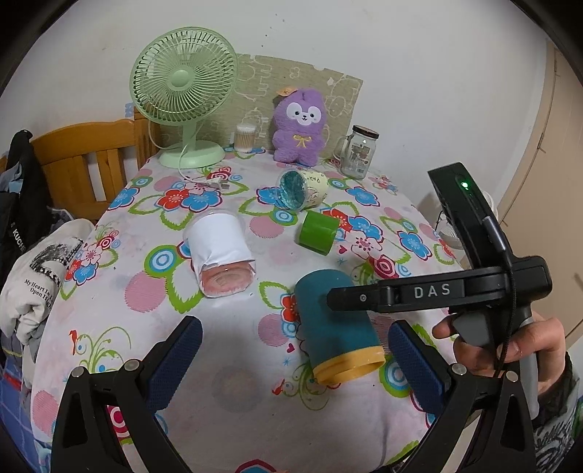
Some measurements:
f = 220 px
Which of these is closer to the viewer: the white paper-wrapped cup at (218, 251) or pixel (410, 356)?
Pixel (410, 356)
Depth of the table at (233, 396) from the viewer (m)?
Around 0.166 m
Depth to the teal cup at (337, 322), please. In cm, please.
Around 18.2 cm
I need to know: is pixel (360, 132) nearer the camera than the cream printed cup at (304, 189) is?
No
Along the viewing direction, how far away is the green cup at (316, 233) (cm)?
Around 30.0 cm
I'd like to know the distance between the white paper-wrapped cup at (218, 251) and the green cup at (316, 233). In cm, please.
Around 14.2 cm
